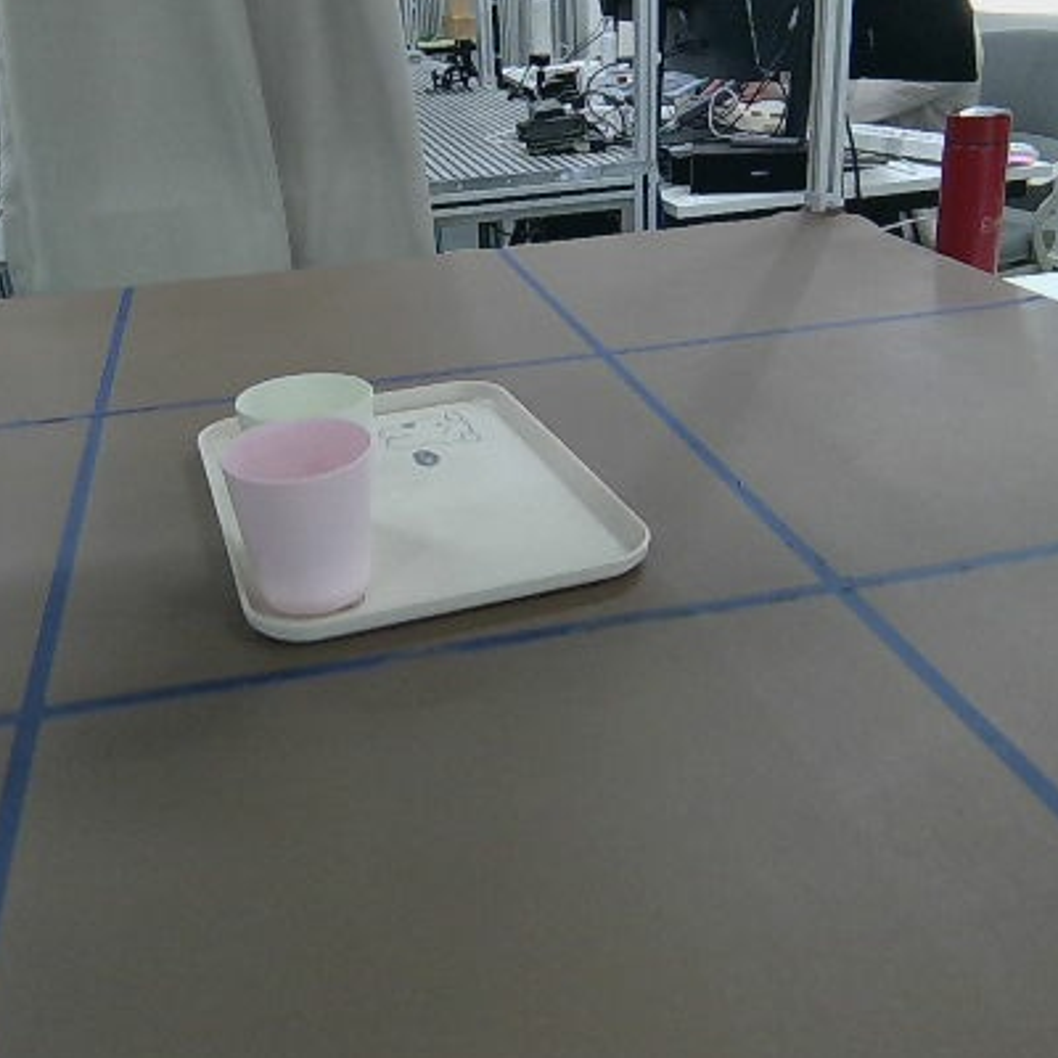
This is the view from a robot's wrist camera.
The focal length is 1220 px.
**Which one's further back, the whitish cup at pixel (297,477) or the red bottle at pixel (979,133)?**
That's the red bottle.

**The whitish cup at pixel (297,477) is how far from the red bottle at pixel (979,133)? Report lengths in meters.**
Just about 0.906 meters.

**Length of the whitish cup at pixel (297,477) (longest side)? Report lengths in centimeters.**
Probably 10.2 centimeters.

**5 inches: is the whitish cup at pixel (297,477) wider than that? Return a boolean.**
False

